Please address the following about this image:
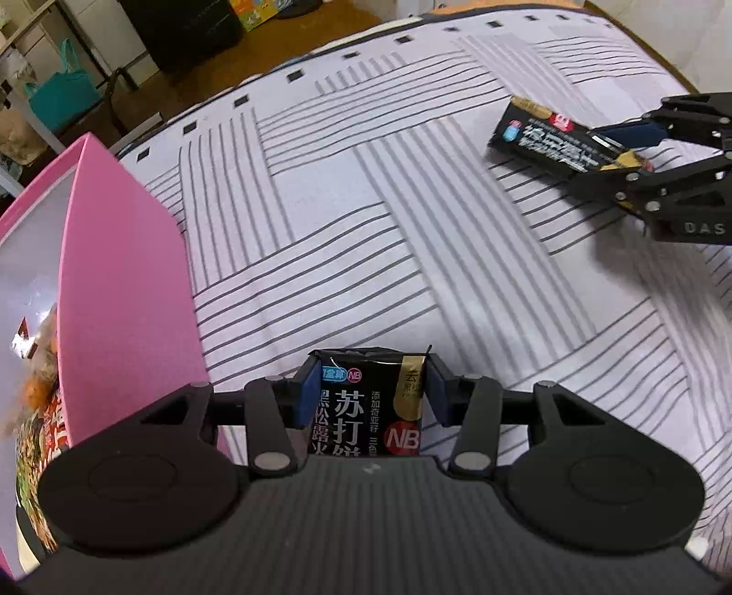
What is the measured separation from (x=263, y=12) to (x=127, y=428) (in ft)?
5.22

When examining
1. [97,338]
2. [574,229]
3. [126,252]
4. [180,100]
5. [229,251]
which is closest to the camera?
[97,338]

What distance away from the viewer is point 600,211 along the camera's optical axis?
18.1 cm

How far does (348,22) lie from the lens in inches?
40.59

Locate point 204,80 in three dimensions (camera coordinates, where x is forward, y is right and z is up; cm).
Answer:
(98.8, -60.6, 74.8)

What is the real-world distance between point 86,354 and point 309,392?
8.8cm

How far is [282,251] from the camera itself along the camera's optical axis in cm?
19.8

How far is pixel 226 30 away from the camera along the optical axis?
97.8 cm

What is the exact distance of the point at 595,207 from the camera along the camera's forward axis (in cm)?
18.3

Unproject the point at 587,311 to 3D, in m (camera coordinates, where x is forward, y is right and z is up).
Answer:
(0.163, 0.121, -0.015)

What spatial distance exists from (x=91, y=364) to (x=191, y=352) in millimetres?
80

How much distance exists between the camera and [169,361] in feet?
0.49

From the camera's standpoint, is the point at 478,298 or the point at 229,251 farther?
the point at 229,251

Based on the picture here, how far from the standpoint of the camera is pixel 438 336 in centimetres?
17.0

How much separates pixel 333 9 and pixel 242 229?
141.8cm

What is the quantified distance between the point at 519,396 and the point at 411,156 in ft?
0.55

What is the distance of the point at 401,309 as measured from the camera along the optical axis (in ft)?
0.58

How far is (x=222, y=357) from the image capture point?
0.18 meters

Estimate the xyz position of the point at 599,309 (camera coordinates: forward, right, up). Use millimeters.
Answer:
(162, 130, -14)

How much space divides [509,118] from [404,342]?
15.4 centimetres

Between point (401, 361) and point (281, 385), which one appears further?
point (401, 361)

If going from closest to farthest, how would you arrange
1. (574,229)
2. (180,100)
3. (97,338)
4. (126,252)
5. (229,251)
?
(97,338) < (126,252) < (574,229) < (229,251) < (180,100)

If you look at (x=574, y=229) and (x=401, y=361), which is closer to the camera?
(x=401, y=361)
